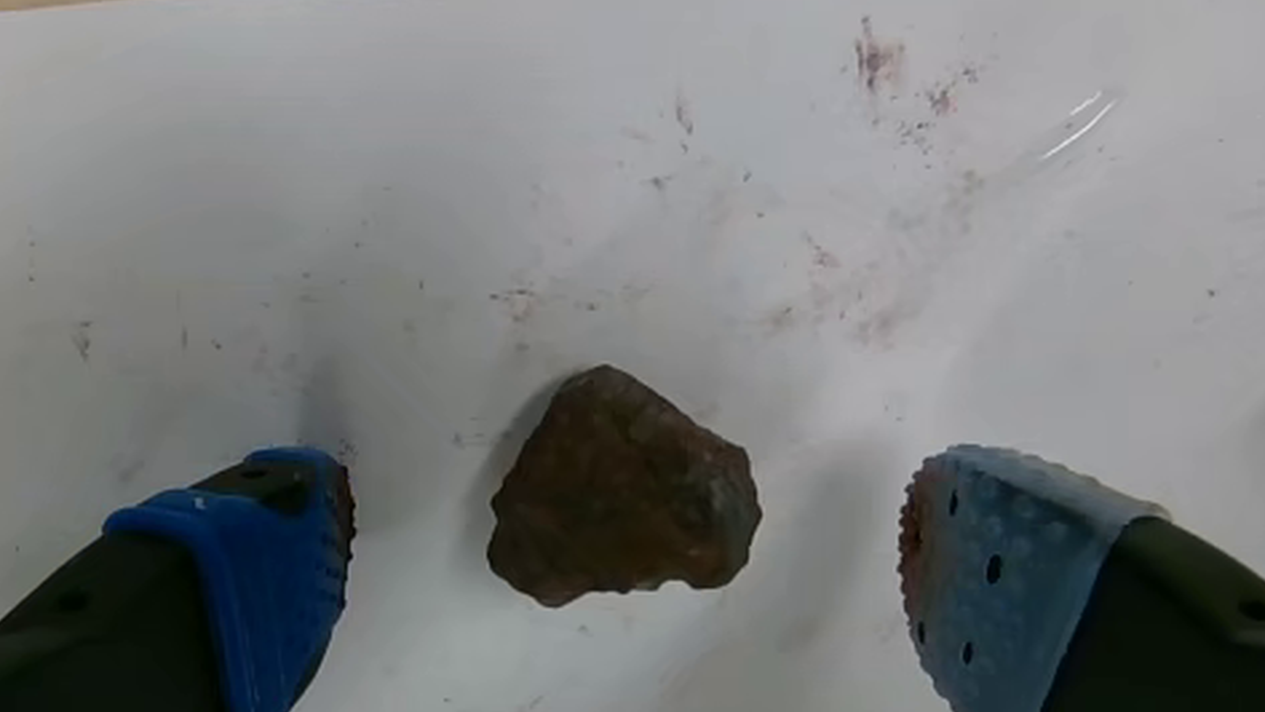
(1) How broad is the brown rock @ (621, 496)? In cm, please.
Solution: 2.5
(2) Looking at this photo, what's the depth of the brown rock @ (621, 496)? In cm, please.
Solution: 10.7
